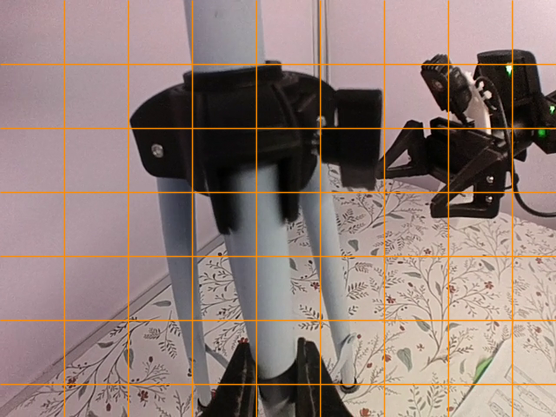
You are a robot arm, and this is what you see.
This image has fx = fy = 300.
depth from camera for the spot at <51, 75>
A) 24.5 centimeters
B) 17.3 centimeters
A) 24.5 centimeters
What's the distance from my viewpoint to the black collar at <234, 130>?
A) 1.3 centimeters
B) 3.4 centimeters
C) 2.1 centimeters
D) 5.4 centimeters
D) 5.4 centimeters
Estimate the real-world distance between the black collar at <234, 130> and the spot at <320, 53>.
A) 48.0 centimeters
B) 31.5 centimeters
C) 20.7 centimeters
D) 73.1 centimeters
D) 73.1 centimeters
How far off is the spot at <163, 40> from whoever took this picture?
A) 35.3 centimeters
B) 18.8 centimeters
A) 35.3 centimeters
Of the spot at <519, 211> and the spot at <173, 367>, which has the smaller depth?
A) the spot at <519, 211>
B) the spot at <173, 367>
B) the spot at <173, 367>
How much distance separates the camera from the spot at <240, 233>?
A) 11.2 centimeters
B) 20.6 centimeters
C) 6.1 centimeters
C) 6.1 centimeters
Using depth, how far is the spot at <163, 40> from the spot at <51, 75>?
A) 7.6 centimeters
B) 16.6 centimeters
B) 16.6 centimeters
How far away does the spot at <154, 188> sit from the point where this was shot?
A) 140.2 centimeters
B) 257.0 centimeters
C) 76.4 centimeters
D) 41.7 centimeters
D) 41.7 centimeters
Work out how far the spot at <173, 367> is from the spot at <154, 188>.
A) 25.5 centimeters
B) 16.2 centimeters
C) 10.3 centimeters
A) 25.5 centimeters
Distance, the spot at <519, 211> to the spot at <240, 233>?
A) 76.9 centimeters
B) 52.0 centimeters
A) 76.9 centimeters
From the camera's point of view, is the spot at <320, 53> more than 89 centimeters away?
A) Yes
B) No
B) No
